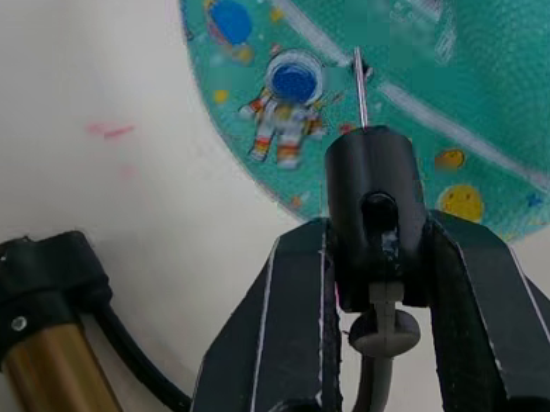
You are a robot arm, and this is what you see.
1. Does point x=138, y=400 lie farther from the camera than point x=502, y=83?
yes
2. Does point x=141, y=394 lie beyond 100 mm of the camera?
yes
3. Is it the case that point x=175, y=363 is closer to the camera than point x=312, y=394?
no
